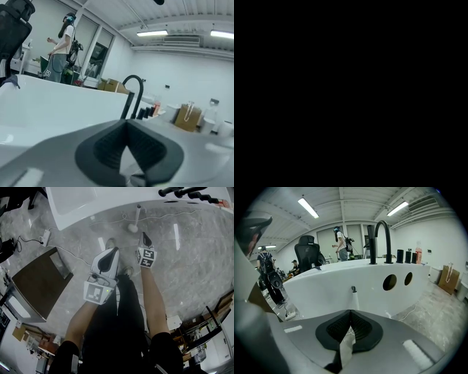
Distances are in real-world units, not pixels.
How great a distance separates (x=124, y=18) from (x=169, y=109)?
331.4 cm

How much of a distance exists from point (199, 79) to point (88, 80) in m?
4.025

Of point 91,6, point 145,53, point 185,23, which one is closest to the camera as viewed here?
point 185,23

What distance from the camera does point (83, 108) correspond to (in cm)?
57.8

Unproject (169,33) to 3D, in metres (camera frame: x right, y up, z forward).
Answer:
(1.697, 1.849, 2.151)

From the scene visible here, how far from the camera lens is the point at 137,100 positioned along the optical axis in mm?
545

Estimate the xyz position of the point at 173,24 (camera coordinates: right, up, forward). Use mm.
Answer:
(1662, 1970, 1849)

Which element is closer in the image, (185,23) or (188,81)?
(185,23)

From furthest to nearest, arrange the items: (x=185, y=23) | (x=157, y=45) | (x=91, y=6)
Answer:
(x=157, y=45), (x=91, y=6), (x=185, y=23)

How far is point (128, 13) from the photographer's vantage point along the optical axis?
2.100 metres

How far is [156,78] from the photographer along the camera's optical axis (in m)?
3.437

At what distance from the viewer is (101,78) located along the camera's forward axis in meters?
3.477

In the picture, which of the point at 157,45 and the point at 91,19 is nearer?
the point at 91,19

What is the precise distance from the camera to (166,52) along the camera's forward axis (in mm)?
3117

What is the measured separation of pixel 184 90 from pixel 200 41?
5.998 ft

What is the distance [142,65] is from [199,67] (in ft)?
7.841

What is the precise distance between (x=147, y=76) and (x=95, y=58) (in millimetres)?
2355

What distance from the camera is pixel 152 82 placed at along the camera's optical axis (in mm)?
3548

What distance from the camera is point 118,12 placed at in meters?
2.169

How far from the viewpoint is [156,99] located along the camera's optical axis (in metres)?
3.351

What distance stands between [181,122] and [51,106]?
107.23 inches

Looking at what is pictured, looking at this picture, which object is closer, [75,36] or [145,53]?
[75,36]

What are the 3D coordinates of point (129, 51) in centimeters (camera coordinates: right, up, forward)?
(61.3, 207.1, 406.9)
